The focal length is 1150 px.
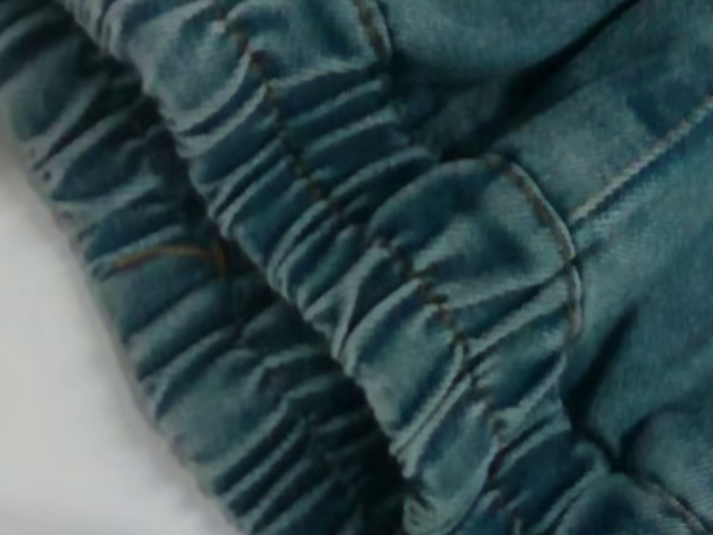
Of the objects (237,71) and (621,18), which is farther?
(621,18)

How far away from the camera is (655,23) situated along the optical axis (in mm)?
227

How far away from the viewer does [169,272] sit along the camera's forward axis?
194 mm

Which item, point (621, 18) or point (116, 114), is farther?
point (621, 18)

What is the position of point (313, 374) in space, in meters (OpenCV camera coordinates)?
(-0.007, 0.018, 0.196)

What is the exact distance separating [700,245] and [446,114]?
0.198 ft

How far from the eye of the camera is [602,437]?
219mm

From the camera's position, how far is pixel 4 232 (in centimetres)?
19.3

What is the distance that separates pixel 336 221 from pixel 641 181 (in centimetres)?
6.0

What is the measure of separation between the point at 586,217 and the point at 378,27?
0.165 ft

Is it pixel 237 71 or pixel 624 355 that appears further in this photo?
pixel 624 355

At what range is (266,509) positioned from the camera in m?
0.19

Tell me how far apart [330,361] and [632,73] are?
0.266 feet

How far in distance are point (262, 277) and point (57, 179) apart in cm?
3.7

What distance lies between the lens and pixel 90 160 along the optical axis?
0.19 metres

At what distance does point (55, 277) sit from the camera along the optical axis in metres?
0.19

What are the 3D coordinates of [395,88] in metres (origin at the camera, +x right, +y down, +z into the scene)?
(0.007, -0.032, 0.209)

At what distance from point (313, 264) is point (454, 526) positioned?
51mm

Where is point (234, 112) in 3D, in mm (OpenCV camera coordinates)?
(-20, -25, 190)

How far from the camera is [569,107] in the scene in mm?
215

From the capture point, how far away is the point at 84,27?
18.6 cm
